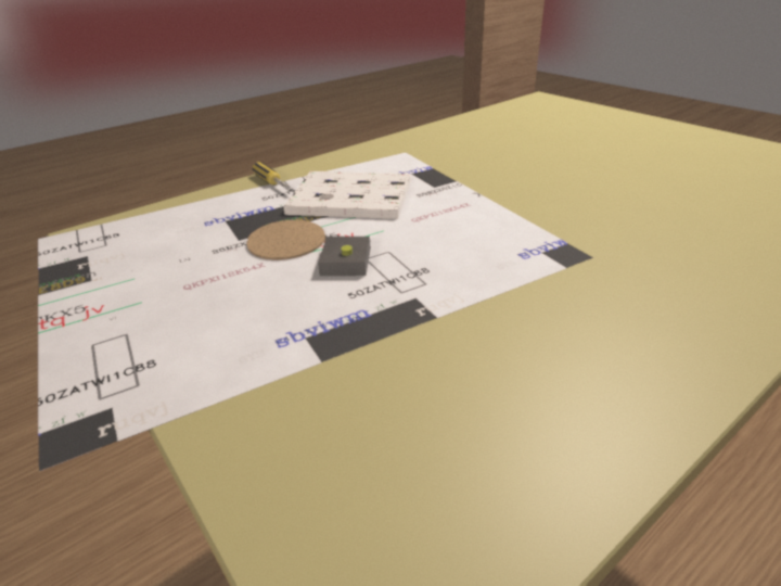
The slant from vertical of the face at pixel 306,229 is 90 degrees.
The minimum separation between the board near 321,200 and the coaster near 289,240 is 2 centimeters.
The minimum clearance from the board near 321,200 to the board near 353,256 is 8 centimeters.
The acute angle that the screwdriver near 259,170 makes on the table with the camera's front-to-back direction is 34 degrees.
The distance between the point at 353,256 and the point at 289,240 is 11 centimeters.
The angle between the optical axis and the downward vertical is 56 degrees.
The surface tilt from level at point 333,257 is 2 degrees.
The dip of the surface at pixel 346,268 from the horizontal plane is 89 degrees.
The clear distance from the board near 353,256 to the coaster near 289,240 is 1 centimeter.
